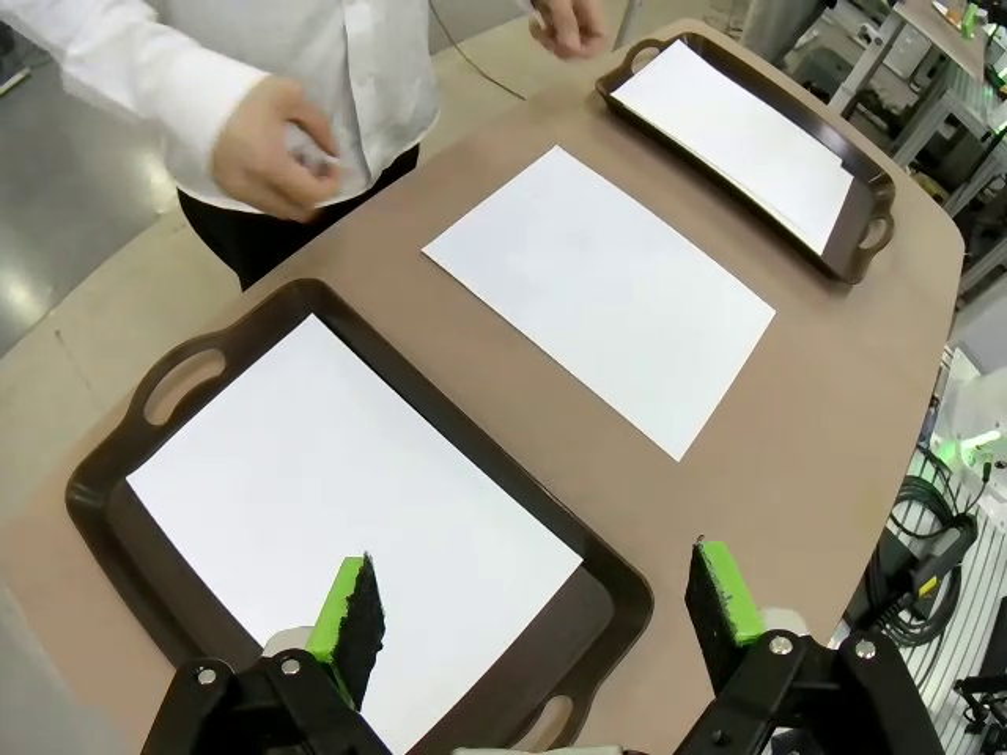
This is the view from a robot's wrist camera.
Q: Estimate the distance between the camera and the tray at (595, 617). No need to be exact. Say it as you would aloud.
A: four hundred one millimetres
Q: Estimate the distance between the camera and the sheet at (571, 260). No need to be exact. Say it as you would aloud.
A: five hundred twenty-nine millimetres
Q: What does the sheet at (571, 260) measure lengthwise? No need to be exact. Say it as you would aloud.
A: two hundred ninety-two millimetres
